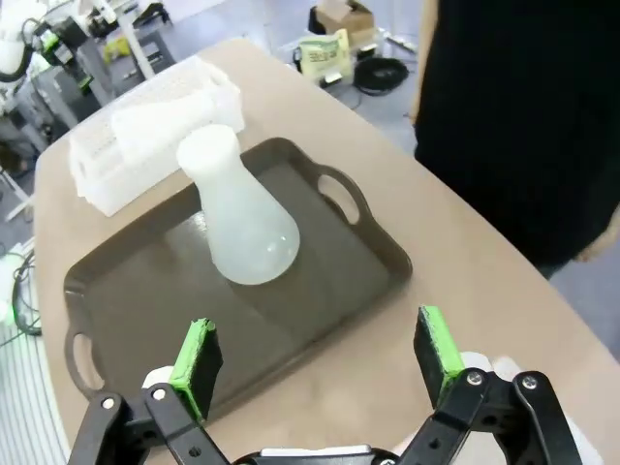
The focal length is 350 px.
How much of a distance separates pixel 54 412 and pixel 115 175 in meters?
0.463

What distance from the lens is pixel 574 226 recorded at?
35.8 cm

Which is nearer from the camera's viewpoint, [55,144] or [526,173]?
[526,173]

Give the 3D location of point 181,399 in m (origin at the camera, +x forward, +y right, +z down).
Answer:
(0.087, -0.036, 0.044)

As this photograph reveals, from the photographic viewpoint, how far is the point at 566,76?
24.9 centimetres

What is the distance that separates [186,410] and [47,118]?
110.51 inches

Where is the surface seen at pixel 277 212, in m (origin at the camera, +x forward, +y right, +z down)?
(0.351, -0.034, -0.030)

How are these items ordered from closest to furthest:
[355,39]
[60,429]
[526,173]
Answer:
[526,173], [60,429], [355,39]

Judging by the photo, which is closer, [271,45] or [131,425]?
[131,425]

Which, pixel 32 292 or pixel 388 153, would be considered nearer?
pixel 388 153

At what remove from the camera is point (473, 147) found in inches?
16.34

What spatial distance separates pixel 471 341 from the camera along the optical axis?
0.325 m

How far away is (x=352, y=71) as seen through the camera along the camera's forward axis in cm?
197.8

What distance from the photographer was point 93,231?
488mm

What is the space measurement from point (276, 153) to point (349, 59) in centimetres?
169.1

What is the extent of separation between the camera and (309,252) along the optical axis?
1.335 feet

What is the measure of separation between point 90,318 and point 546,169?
1.986ft

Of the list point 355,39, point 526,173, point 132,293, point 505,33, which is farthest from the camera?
point 355,39

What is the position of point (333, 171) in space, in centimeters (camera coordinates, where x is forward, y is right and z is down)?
(42.1, 2.7, -8.6)

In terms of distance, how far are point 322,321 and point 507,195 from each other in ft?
0.945

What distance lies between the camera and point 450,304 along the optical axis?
350 millimetres

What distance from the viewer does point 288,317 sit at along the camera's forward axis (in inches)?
14.55
